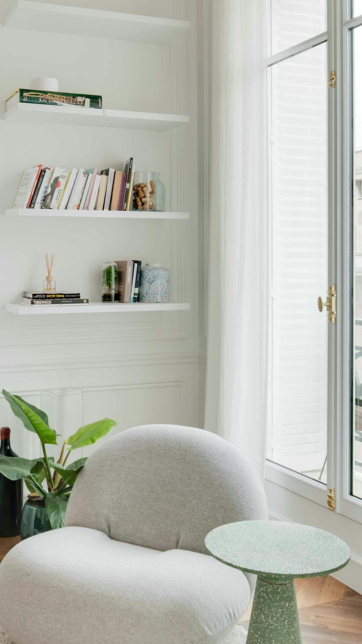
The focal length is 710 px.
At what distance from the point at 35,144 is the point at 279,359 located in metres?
1.57

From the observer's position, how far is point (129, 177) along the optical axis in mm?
3467

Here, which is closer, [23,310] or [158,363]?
[23,310]

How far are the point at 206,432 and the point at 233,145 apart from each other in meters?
1.40

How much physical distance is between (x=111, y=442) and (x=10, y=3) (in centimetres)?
220

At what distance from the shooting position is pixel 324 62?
9.48 ft

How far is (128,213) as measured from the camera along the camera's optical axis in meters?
3.40

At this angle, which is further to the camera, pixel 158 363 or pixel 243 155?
pixel 158 363

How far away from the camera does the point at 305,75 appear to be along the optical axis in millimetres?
3003

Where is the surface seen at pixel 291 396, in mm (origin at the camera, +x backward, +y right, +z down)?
(-3149, 483, 322)

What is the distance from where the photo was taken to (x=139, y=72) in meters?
3.66

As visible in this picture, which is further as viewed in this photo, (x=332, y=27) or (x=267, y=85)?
(x=267, y=85)

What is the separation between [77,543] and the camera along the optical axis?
226 centimetres

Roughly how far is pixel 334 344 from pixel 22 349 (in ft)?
4.93

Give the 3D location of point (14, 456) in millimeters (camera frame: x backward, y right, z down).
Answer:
(-3181, -744, 595)

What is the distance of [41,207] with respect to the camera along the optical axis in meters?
3.26

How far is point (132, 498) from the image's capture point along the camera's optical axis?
2418mm

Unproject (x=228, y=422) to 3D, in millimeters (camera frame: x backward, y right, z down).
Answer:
(-3279, 214, 453)

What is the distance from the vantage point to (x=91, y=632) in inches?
76.7

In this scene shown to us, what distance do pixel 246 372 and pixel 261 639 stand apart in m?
1.43

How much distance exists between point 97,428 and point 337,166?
1.46 metres
